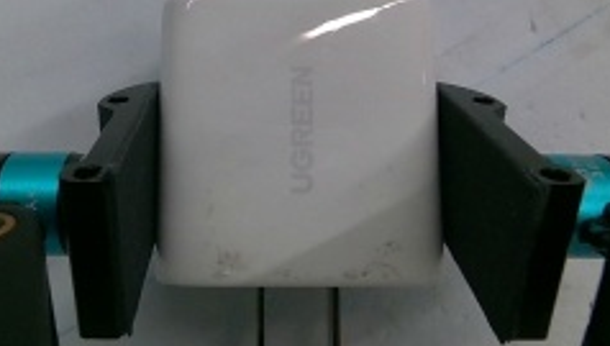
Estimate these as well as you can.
the white UGREEN wall charger at [298, 142] camera distance: 8.2 cm
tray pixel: Tray not visible
